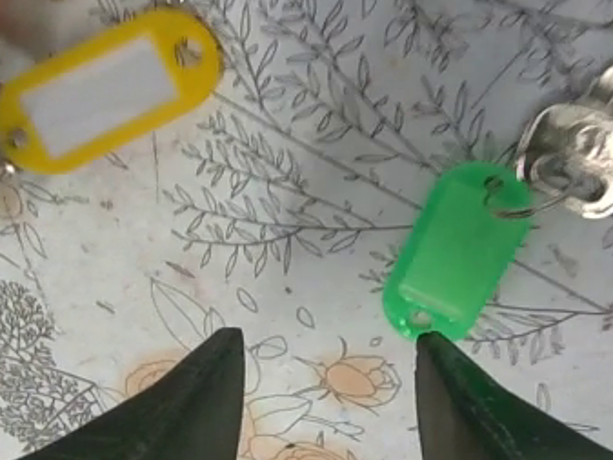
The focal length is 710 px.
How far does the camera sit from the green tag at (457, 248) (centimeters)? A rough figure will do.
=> It's 15 cm away.
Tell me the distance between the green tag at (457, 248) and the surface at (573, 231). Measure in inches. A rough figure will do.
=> ~1 in
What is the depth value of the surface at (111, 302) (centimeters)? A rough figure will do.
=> Looks like 19 cm.
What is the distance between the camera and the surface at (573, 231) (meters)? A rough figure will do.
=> The depth is 0.15 m.
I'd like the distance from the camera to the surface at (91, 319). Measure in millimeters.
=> 199 mm or so.
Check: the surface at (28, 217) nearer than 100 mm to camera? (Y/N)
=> N
